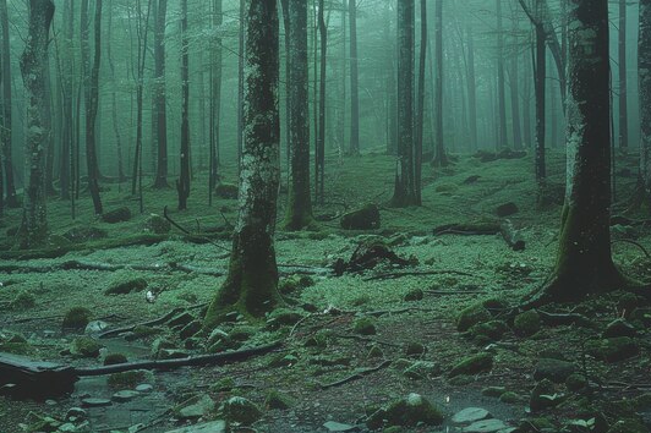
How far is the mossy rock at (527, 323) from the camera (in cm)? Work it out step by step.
Endpoints: (512, 324), (542, 324)
True size ≈ 27.7 cm
Size in pixels = 542 - 512 = 30 px
Focal length ≈ 610 px
Depth = focal length * true size / size in pixels = 610 * 27.7 / 30 = 563.2 cm
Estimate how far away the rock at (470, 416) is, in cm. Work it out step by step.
Endpoints: (451, 422), (486, 409)
True size ≈ 25.7 cm
Size in pixels = sqrt((486 - 451)^2 + (422 - 409)^2) = 37 px
Depth = focal length * true size / size in pixels = 610 * 25.7 / 37 = 423.7 cm
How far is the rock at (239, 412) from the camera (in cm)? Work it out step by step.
Endpoints: (221, 413), (262, 413)
True size ≈ 30.8 cm
Size in pixels = 262 - 221 = 41 px
Depth = focal length * true size / size in pixels = 610 * 30.8 / 41 = 458.2 cm
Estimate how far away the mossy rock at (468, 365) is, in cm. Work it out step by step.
Endpoints: (450, 370), (493, 360)
True size ≈ 36.9 cm
Size in pixels = sqrt((493 - 450)^2 + (370 - 360)^2) = 44 px
Depth = focal length * true size / size in pixels = 610 * 36.9 / 44 = 511.6 cm
